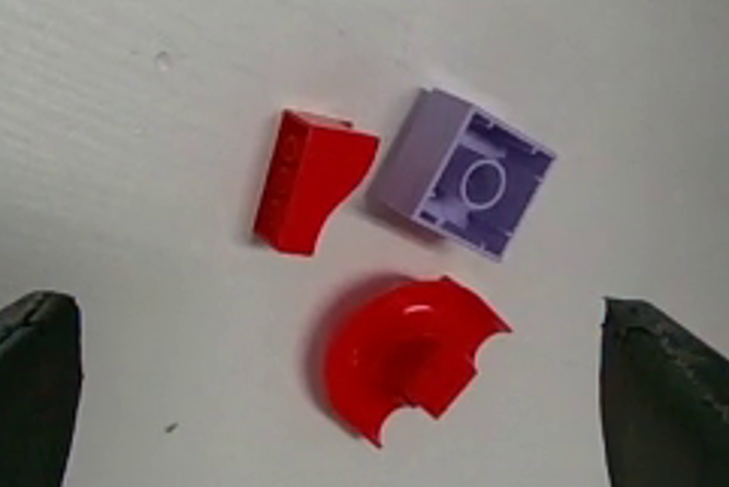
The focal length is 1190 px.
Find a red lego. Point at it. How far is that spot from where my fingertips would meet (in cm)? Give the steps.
Where the fingertips would meet: at (333, 324), depth ≈ 14.9 cm
Red lego: at (322, 155), depth ≈ 28.0 cm
Forward = object depth - fingertip depth = 28.0 - 14.9 = 13.1 cm
Right of the fingertips ≈ -0.7 cm
Down from the fingertips ≈ -2.5 cm
Total distance = sqrt(forward^2 + right^2 + down^2) = sqrt(13.1^2 + (-0.7)^2 + (-2.5)^2) = 13.4 cm
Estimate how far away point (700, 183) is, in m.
0.364
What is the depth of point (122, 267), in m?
0.280
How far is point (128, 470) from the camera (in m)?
0.296
